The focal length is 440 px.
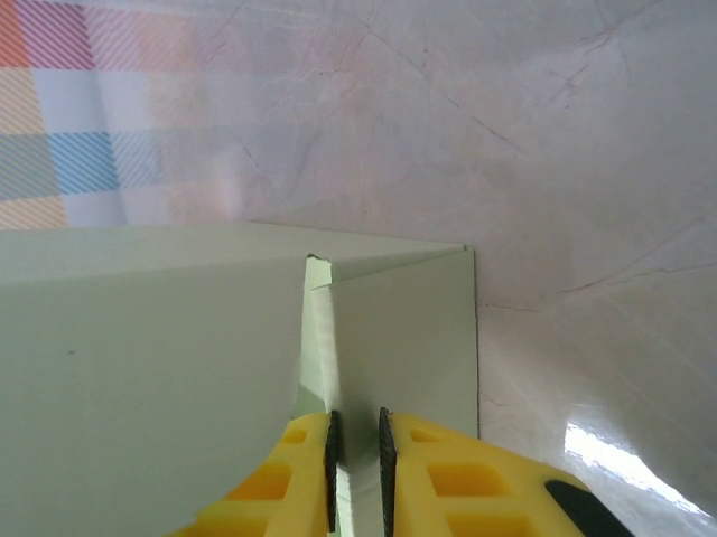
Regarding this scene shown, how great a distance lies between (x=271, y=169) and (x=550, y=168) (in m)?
0.130

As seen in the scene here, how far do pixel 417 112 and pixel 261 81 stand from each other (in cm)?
9.5

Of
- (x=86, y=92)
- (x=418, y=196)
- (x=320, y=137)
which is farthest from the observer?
(x=86, y=92)

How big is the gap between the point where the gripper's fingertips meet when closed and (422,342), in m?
0.024

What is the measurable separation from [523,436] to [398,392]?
1.31 inches

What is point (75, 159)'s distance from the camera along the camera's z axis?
64.3 centimetres

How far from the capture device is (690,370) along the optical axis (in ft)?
0.233

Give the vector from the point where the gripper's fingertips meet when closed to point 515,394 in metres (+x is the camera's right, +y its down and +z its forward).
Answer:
(0.037, -0.006, 0.010)

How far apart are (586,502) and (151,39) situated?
1.204 feet

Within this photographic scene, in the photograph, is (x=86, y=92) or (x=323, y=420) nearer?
(x=323, y=420)

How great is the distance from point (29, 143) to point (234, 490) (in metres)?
0.726

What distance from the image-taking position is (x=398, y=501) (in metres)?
0.063

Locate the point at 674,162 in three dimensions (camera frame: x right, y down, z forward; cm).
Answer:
(5.0, -1.7, 6.7)

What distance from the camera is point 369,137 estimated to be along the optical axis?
12.8 cm

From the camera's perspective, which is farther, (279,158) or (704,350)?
(279,158)

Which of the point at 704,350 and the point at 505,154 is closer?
the point at 704,350

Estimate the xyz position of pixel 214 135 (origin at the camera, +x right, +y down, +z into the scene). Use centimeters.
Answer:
(-7.7, -7.4, 24.2)

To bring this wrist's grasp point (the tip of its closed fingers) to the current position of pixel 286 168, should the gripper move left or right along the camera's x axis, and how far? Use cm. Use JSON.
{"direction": "left", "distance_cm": 2.9}

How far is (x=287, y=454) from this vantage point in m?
0.071

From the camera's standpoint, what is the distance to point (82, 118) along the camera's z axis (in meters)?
0.639

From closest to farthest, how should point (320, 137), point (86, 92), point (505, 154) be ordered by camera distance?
point (505, 154) → point (320, 137) → point (86, 92)

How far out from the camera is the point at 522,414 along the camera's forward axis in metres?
0.102

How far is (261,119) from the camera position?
0.614 ft

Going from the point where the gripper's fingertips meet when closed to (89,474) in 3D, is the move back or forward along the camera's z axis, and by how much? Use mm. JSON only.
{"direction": "back", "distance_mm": 30}

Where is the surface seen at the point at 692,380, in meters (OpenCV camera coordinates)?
(0.056, 0.018, 0.071)

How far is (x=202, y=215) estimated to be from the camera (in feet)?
0.965

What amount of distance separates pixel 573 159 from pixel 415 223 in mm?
46
